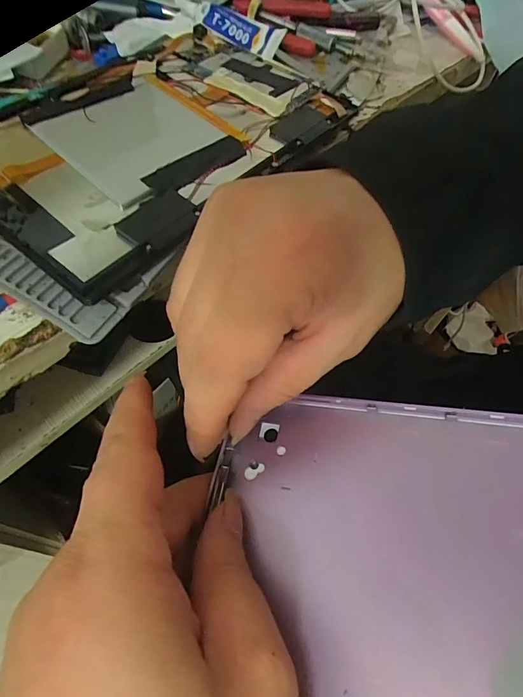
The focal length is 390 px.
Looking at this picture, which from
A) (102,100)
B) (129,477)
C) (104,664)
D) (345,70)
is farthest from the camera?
(345,70)

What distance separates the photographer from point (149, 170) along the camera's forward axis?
0.717 feet

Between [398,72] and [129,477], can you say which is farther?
[398,72]

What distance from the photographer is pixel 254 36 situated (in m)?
0.326

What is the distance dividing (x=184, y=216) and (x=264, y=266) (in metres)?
0.112

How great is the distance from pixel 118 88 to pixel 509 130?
24.1 centimetres

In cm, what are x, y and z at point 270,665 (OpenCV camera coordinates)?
(0.2, 7.7, 9.4)

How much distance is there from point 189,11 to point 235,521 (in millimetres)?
410

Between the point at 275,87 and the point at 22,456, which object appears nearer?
the point at 275,87

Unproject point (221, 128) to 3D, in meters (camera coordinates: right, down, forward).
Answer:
(-0.025, -0.140, 0.245)

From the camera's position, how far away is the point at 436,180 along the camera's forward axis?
0.228m

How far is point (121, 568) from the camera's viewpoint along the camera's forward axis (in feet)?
0.297

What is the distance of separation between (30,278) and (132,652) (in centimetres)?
17.0

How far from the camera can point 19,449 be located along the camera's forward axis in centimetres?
35.0

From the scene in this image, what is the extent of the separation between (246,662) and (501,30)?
0.561 m

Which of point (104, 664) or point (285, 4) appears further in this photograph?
point (285, 4)

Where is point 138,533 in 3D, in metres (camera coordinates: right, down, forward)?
(-0.032, 0.048, 0.099)

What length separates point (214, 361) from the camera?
0.390 ft

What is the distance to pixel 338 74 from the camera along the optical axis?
324mm

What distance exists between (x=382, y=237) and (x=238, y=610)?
121 mm

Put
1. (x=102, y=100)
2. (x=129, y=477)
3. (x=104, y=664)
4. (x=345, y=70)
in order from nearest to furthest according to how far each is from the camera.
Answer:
(x=104, y=664)
(x=129, y=477)
(x=102, y=100)
(x=345, y=70)

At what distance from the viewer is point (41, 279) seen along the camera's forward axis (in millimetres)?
189

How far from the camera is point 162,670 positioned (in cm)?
7.9
